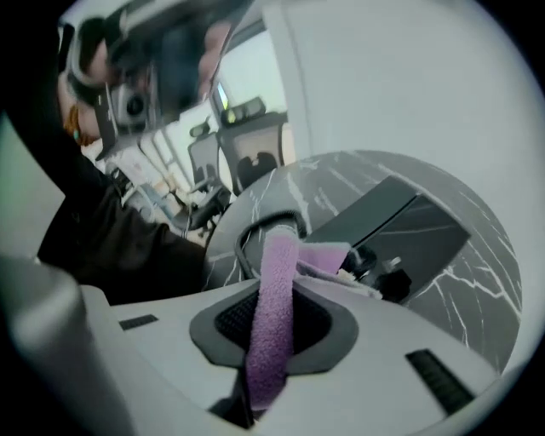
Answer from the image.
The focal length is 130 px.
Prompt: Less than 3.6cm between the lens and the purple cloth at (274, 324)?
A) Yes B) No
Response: B

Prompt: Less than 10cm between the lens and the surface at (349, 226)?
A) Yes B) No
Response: B

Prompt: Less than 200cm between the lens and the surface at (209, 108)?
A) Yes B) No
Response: A

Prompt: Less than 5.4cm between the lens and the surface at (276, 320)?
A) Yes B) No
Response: B

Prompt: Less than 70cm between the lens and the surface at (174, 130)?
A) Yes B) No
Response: B

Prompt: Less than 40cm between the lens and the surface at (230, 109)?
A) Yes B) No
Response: B

